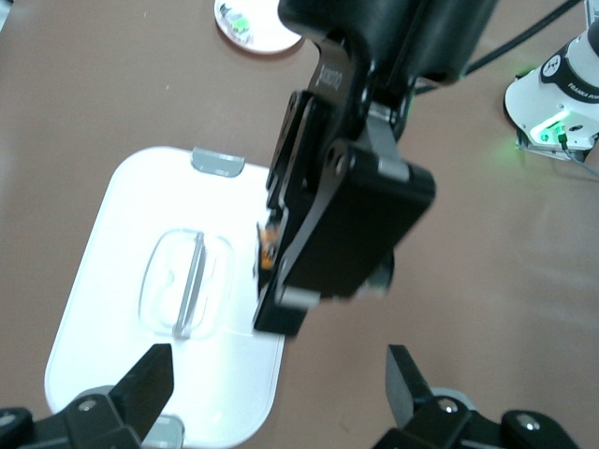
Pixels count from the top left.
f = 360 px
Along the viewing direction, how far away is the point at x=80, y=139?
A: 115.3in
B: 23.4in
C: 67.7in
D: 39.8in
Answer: B
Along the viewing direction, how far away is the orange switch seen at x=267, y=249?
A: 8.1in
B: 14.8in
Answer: A
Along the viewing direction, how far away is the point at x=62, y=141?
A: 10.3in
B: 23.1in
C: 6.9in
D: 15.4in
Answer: B
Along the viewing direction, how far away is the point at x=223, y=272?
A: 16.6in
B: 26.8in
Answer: A
